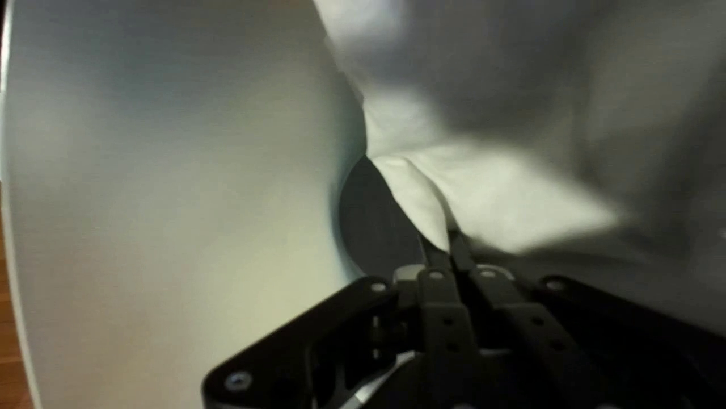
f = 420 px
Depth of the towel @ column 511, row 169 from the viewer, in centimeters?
About 20.6 cm.
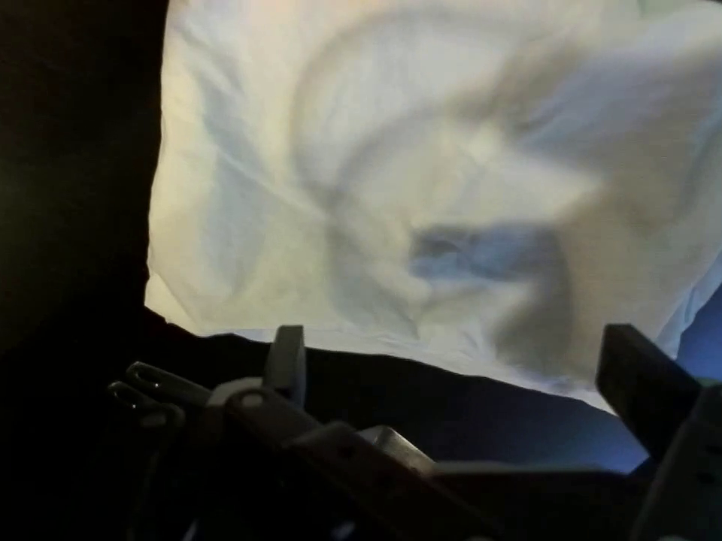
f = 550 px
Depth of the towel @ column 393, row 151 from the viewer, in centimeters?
About 31.4 cm.
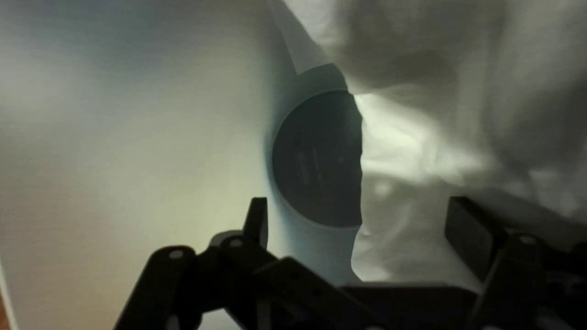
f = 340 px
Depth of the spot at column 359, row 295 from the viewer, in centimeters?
About 9.2 cm.
